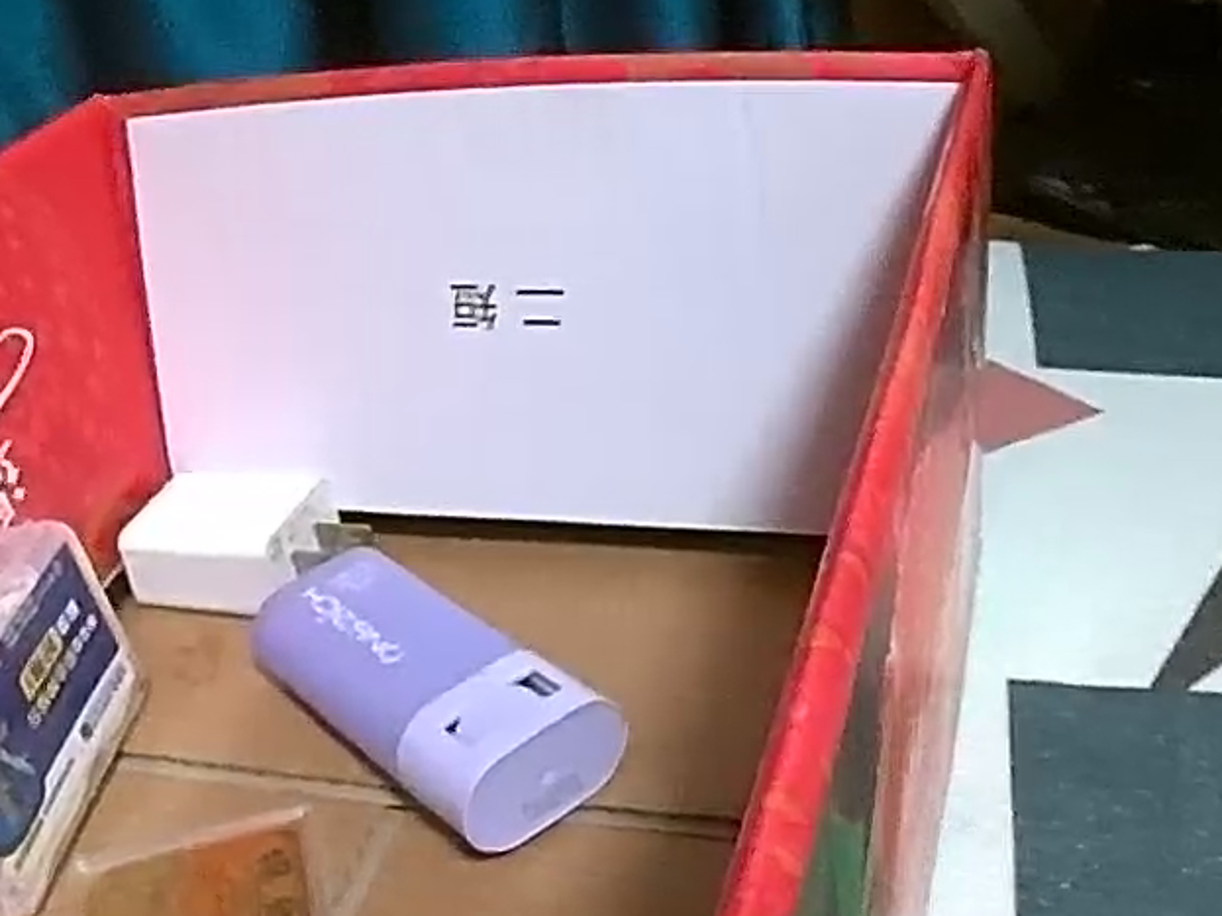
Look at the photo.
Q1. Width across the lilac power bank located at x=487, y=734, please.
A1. approximately 3.4 centimeters

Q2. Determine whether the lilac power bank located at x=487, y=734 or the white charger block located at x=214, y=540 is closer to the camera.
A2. the lilac power bank

